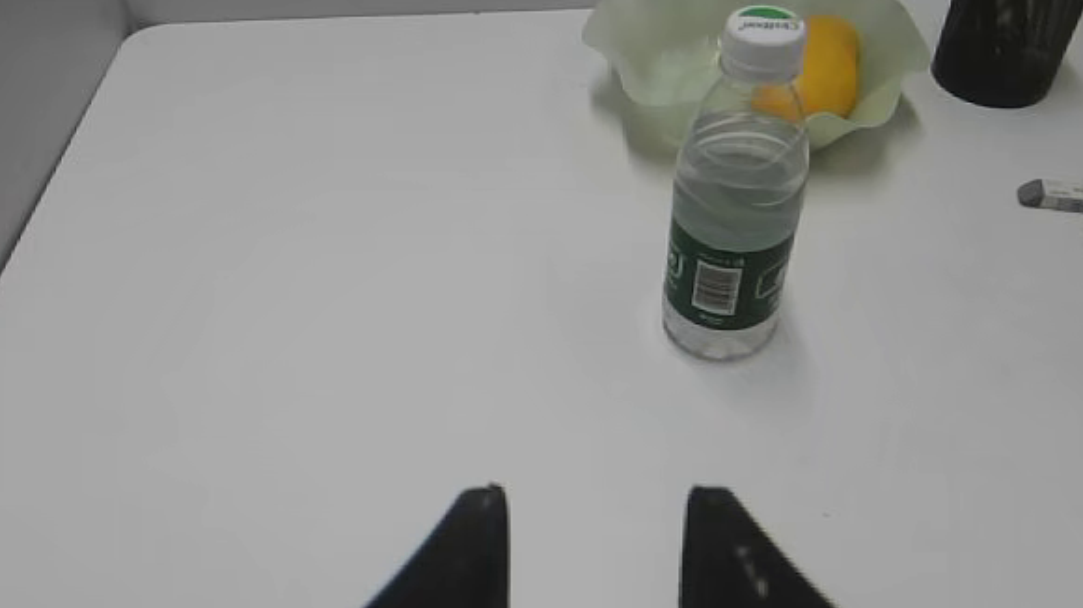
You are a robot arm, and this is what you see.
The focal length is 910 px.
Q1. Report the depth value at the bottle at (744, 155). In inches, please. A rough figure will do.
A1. 15 in from the camera.

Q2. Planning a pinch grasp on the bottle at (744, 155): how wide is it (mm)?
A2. Roughly 55 mm.

